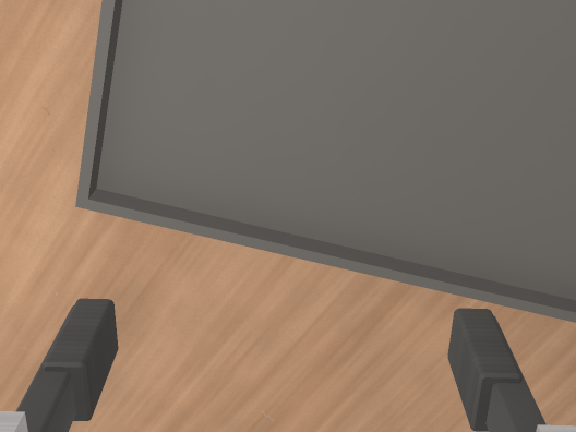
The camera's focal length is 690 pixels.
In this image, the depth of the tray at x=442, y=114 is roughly 24.7 cm.
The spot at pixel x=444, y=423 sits 30.9 cm from the camera.
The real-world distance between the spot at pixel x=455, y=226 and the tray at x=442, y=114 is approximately 4.5 cm.
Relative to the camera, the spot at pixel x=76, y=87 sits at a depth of 25.1 cm.
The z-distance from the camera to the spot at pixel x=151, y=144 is 25.6 cm.
